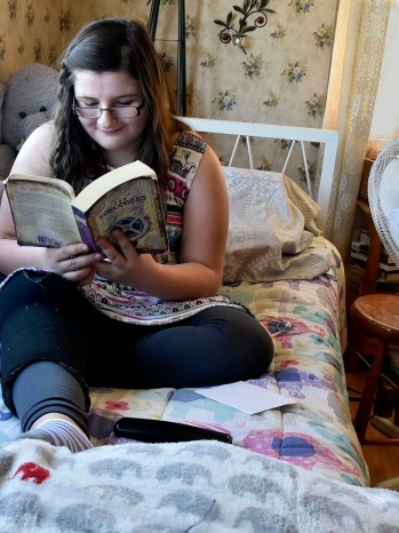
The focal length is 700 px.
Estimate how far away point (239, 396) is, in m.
1.188
